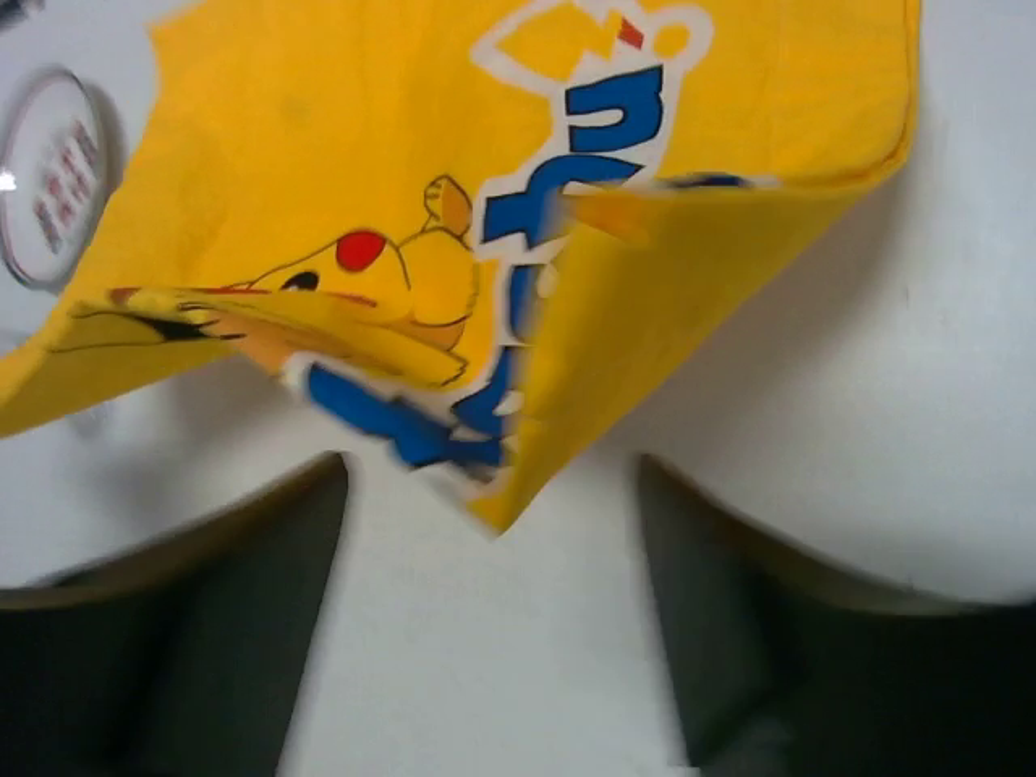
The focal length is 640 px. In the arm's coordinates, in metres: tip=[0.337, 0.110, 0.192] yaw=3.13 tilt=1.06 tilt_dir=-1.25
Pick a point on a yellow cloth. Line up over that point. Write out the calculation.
Yellow cloth: pixel (347, 161)
Where the gripper would land: (692, 461)
Offset right in the image: about -0.201 m
Offset up in the image: about 0.182 m
Image right, in the arm's axes = (cos(yaw), sin(yaw)) = (cos(3.13), sin(3.13)) = (-1.000, 0.012)
Image up, in the arm's axes = (-sin(yaw), cos(yaw)) = (-0.012, -1.000)
Move = offset right * image right + offset up * image up = -0.201 * (-1.000, 0.012) + 0.182 * (-0.012, -1.000) = (0.199, -0.184) m
New position = tip + move = (0.337, 0.110) + (0.199, -0.184) = (0.536, -0.074) m
Length of the move = sqrt(0.199^2 + (-0.184)^2) = 0.271 m
Lined up before moving (within 0.02 m)? 0.271 >= 0.02, so no
